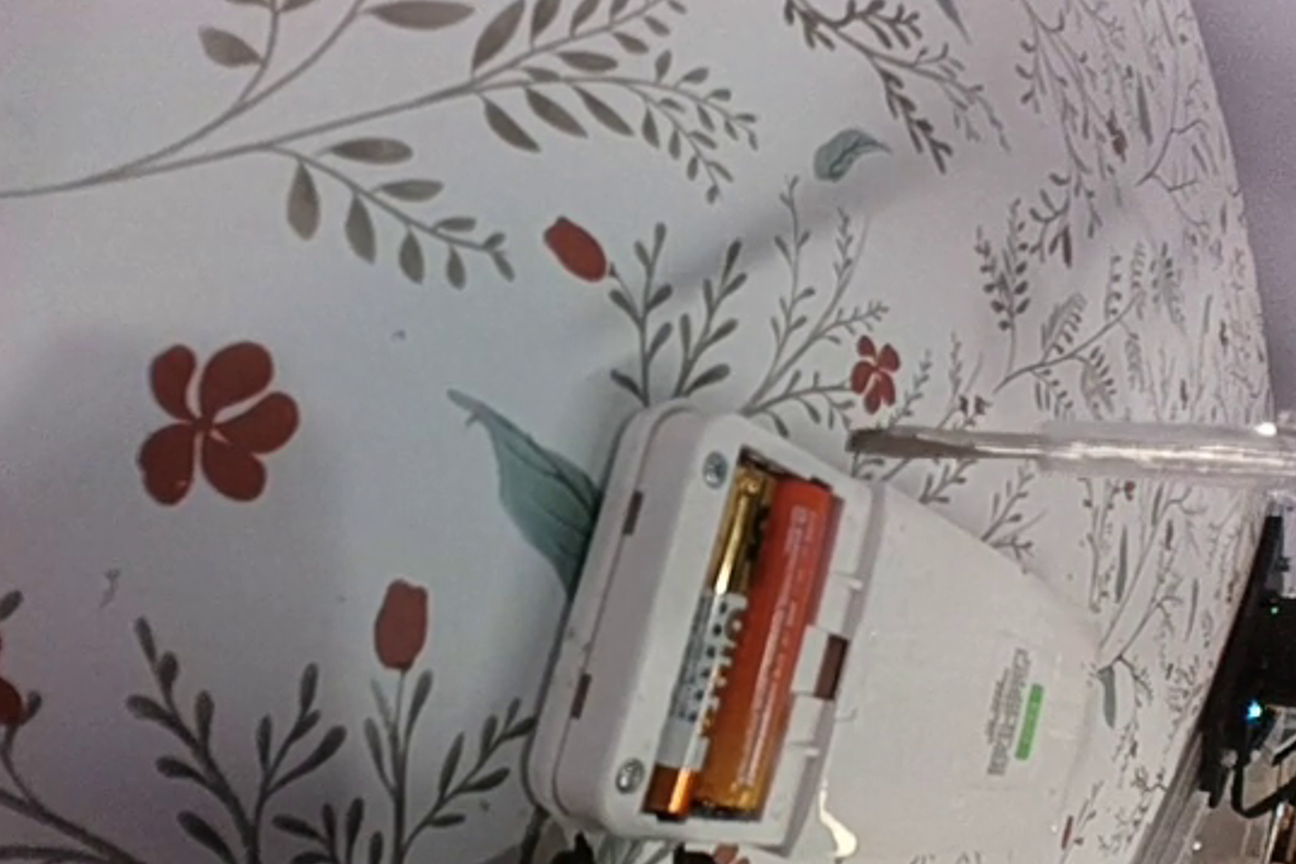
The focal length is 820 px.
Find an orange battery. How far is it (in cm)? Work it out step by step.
Pixel: (787, 573)
Edges: (727, 813), (812, 484)
Size in pixels = sqrt((812 - 727)**2 + (813 - 484)**2) = 340 px
Physical size ~ 4.3 cm
Depth = focal length * physical size / size in pixels = 820 * 4.3 / 340 = 10.4 cm
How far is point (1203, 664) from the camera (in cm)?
30.7
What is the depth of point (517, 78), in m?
0.093
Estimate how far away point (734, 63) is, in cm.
11.6
